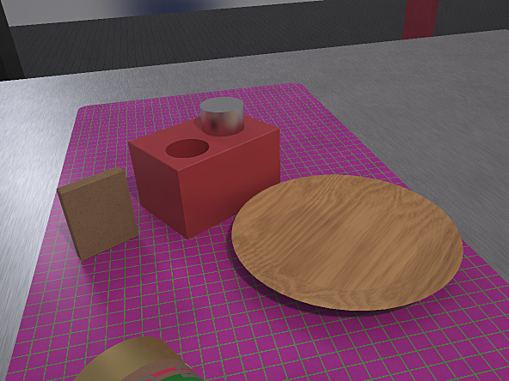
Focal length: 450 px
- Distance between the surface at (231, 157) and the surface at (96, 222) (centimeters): 9.4
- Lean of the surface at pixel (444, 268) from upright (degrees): 65
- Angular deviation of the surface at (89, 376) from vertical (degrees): 67
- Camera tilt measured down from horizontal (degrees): 31
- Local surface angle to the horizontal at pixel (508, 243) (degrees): 0
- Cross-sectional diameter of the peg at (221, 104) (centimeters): 3.0
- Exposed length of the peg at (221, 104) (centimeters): 1.7
